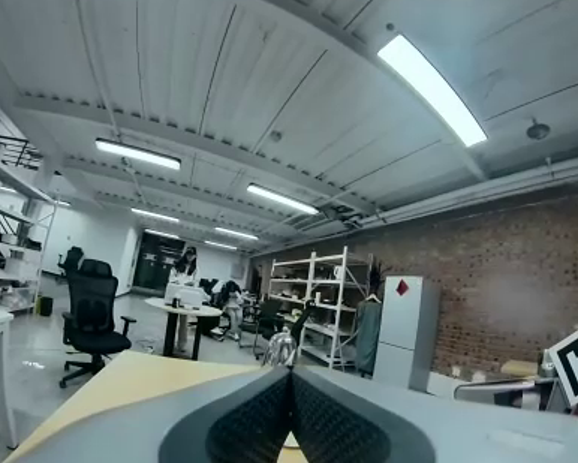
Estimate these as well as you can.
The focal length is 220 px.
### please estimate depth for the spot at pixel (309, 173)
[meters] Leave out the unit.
3.32

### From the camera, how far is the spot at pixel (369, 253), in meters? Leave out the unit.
3.92

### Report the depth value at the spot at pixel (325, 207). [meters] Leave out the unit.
4.30

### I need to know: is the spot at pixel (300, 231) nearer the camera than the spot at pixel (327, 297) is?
nope

